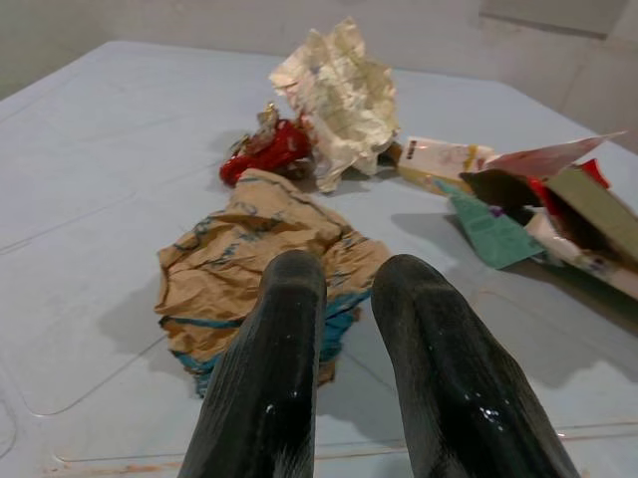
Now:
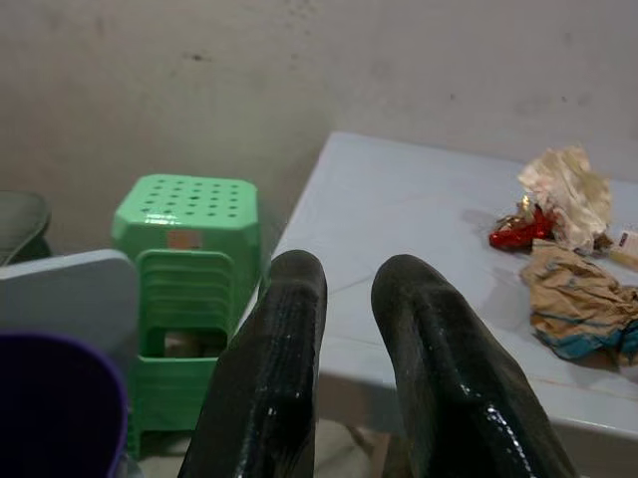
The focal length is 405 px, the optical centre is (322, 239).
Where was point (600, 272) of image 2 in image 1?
[307, 215]
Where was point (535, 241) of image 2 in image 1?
[246, 175]
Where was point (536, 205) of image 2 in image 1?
[282, 114]
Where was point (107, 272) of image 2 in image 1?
out of view
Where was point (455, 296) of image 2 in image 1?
on the gripper
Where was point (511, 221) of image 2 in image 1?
[247, 142]
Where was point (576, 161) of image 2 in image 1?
[350, 44]
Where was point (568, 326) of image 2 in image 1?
[217, 331]
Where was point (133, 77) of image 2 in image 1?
out of view
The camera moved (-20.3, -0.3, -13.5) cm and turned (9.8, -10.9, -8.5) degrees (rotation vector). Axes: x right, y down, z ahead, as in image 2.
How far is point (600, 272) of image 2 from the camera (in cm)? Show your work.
In image 1: (307, 215)
Lens distortion: small
Corrected for the turn = (307, 215) rotated by (-9.8, 10.9, 8.5) degrees = (383, 288)
Disparity in x = 383 - 600 = -217 px
Pixels from centre = 383 - 322 = 61 px
Depth = (focal length × move right - pixels from centre × move ahead) / disparity = (405 × (-20.3) - 61 × (-13.5)) / (-217) = (-8221.5 - (-823.5)) / (-217) = -7398 / (-217) = 34.1 cm
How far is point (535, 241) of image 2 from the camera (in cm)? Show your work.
In image 1: (246, 175)
Lens distortion: small
Corrected for the turn = (246, 175) rotated by (-9.8, 10.9, 8.5) degrees = (329, 241)
Disparity in x = 329 - 535 = -206 px
Pixels from centre = 329 - 322 = 7 px
Depth = (focal length × move right - pixels from centre × move ahead) / disparity = (405 × (-20.3) - 7 × (-13.5)) / (-206) = (-8221.5 - (-94.5)) / (-206) = -8127 / (-206) = 39.5 cm
